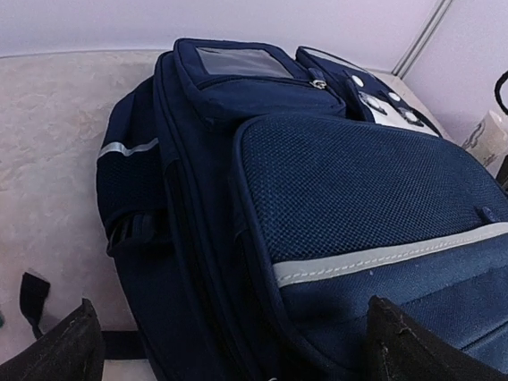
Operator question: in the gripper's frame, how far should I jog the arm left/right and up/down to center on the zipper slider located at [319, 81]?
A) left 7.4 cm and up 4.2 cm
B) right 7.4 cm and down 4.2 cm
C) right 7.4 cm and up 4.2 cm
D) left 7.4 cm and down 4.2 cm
C) right 7.4 cm and up 4.2 cm
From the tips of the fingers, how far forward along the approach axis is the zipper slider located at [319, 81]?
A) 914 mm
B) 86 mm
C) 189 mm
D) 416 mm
C) 189 mm
